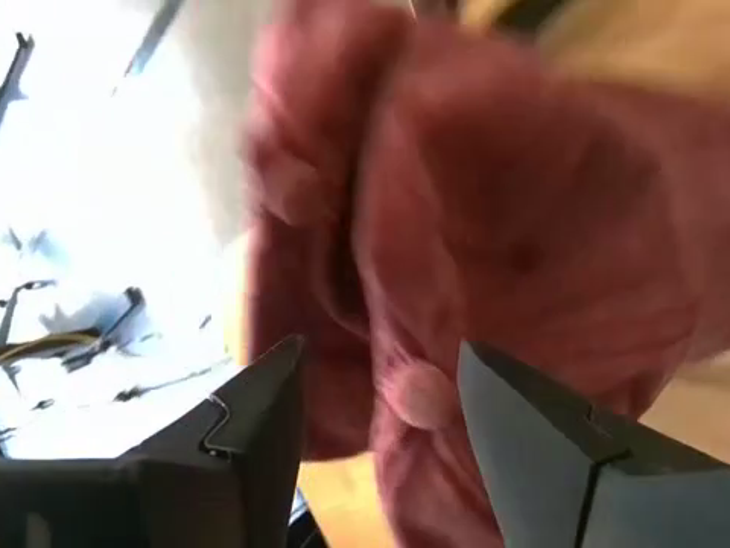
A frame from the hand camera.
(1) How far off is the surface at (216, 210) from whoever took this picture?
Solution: 68 inches
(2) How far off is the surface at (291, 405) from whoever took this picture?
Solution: 3 inches
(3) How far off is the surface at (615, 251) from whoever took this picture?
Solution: 6 inches
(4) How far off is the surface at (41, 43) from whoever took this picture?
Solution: 89 inches
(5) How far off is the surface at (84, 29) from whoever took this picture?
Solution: 81 inches
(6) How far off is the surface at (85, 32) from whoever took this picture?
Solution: 81 inches
